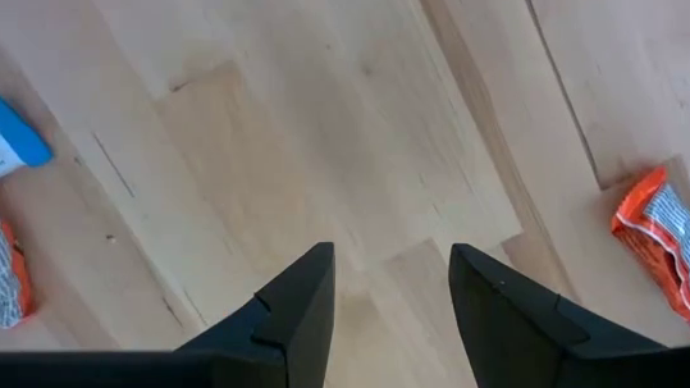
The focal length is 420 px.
[request] What forward advance puts the fingertips level with the orange candy (centimeters)? Digits only.
[reply] 8.3
[request] How far to the side of the end effector does the orange candy lie (centimeters)? Digits only. Use signs: + is left.
[reply] -14.0
